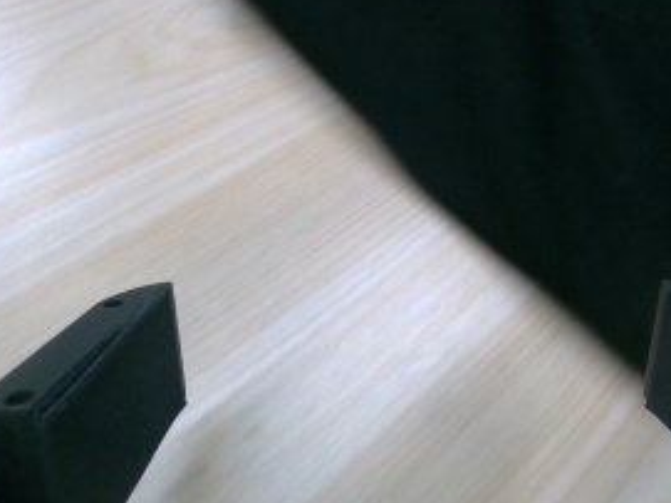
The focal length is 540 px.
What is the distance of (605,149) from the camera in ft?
0.54

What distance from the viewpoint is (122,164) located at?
6.17 inches

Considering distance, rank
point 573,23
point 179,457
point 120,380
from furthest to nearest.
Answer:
1. point 573,23
2. point 179,457
3. point 120,380

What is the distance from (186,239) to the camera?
5.65 inches

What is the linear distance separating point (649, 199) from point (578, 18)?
8.5cm

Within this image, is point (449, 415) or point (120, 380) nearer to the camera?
point (120, 380)

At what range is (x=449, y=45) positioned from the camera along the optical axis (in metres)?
0.19

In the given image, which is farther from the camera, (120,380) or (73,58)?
(73,58)

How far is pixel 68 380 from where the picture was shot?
0.06 meters

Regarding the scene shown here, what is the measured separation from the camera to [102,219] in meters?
0.15

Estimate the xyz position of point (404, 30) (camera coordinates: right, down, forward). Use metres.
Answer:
(0.025, -0.079, 0.193)

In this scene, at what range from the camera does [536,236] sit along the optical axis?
14.7 centimetres

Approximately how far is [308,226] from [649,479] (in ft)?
0.34

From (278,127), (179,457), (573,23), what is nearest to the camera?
(179,457)

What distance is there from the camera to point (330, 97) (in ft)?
0.58

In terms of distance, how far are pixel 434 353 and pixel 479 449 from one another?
2.4cm

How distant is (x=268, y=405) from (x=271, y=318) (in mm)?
21

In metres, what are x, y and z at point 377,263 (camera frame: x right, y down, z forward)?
(0.011, 0.003, 0.141)

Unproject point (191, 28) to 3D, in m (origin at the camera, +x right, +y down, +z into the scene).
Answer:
(-0.050, -0.078, 0.194)

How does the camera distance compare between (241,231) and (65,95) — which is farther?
(65,95)

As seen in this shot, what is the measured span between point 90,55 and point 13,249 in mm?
78

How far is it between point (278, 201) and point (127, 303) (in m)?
0.07

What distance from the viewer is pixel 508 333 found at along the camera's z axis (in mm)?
132
